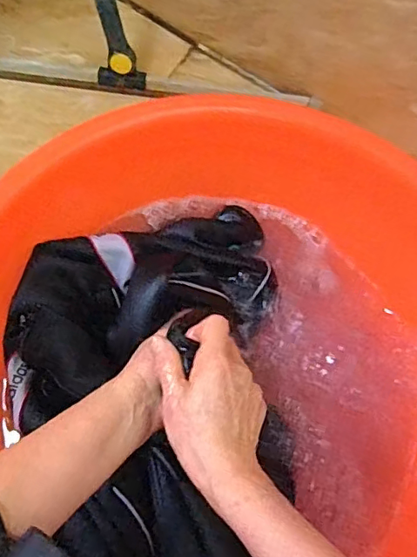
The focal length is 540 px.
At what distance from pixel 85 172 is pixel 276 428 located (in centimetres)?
31.5

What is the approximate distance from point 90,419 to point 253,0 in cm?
50.0

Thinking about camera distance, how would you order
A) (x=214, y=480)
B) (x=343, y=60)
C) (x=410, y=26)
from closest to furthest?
(x=214, y=480) → (x=410, y=26) → (x=343, y=60)

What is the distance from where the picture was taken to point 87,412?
39.6 cm

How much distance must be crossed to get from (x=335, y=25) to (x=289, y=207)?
194 millimetres

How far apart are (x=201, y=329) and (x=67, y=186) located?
0.206m

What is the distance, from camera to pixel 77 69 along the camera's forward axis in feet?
2.318

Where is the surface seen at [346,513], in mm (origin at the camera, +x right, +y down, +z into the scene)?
(133, 228, 527)

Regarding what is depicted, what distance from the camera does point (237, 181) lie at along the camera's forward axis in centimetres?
60.0

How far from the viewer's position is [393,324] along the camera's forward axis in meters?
0.575

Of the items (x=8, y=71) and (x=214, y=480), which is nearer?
(x=214, y=480)

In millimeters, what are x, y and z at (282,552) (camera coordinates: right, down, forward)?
(44, 165, 324)

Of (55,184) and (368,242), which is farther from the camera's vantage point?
(368,242)

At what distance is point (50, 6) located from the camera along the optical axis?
29.49 inches

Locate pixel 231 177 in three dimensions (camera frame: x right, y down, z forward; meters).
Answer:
(0.023, -0.108, 0.596)

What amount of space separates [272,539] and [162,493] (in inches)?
7.12

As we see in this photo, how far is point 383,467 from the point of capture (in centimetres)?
55.1

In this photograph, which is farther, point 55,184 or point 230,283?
point 230,283

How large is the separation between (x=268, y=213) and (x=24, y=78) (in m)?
0.380

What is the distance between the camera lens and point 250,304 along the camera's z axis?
57.7 centimetres

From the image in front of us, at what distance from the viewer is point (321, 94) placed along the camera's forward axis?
689 millimetres

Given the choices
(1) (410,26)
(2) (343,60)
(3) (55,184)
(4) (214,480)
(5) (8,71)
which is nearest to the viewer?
(4) (214,480)

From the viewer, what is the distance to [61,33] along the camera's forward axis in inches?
29.09
